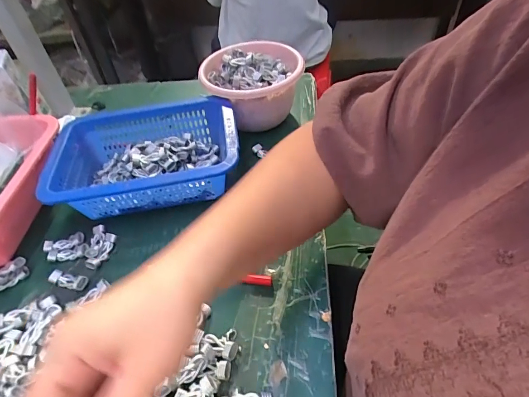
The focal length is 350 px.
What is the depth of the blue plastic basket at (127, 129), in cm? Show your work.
Edge pixels: (39, 177), (239, 142)
Physical span ≈ 25.9 cm
Span in the image = sqrt((239 - 39)^2 + (177 - 142)^2) = 203 px
Depth = focal length * physical span / span in the image = 350 * 25.9 / 203 = 44.7 cm
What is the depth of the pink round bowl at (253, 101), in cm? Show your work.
Edge pixels: (198, 73), (303, 73)
Physical span ≈ 15.7 cm
Span in the image = 303 - 198 = 105 px
Depth = focal length * physical span / span in the image = 350 * 15.7 / 105 = 52.3 cm
